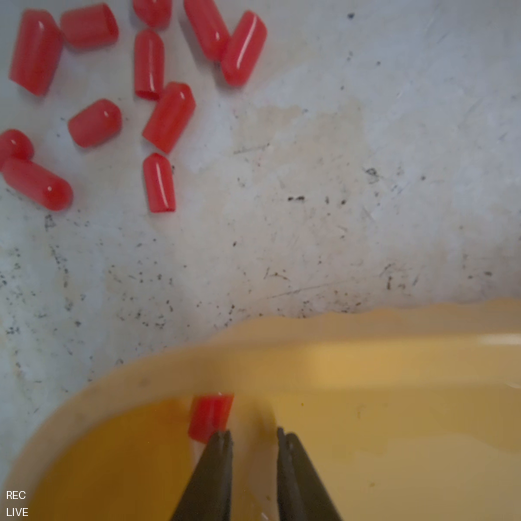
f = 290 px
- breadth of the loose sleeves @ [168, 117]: 0.010 m.
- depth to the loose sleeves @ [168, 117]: 0.091 m.
